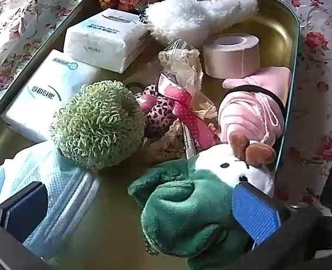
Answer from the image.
Looking at this photo, what's the depth of pixel <252, 23> (metres)? Roughly is fine.
=> 0.31 m, roughly.
Looking at this photo, what's the depth of the tin tray at pixel <293, 21> (metres)? Roughly is fine.
=> 0.28 m, roughly.
Looking at this photo, what's the depth of the green plush at pixel <183, 210> (metres)? Roughly is fine.
=> 0.17 m, roughly.
Looking at this photo, what's the depth of pixel <236, 248> (metres)? Roughly is fine.
=> 0.17 m, roughly.
